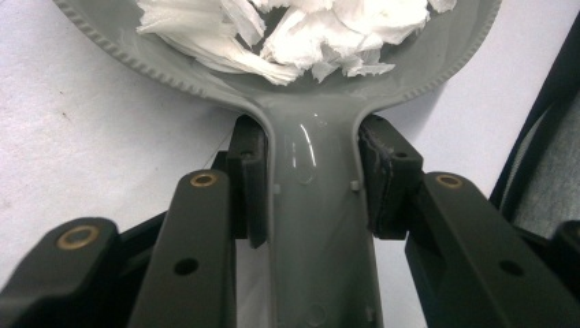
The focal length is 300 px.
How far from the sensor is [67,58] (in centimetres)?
10.6

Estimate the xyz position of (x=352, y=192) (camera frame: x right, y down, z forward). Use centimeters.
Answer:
(1.8, 0.8, 8.7)

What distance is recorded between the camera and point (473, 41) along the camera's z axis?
0.332ft

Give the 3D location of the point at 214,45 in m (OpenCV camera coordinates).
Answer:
(-0.025, -0.040, 0.099)

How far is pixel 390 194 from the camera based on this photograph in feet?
0.252

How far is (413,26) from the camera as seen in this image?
0.105 m

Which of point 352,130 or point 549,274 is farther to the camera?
point 352,130

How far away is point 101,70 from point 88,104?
1.4 centimetres

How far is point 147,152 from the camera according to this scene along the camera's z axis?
0.106 meters

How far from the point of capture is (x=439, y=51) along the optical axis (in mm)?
106

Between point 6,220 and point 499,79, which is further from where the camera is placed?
point 499,79

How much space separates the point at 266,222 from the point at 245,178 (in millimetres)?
15

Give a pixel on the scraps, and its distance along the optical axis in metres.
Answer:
(308, 26), 0.100 metres

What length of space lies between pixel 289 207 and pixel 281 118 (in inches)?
1.20

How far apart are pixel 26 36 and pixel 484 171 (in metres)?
0.189

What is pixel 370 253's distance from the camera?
81mm

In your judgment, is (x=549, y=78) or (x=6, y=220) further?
(x=549, y=78)

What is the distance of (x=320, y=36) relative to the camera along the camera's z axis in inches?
3.92
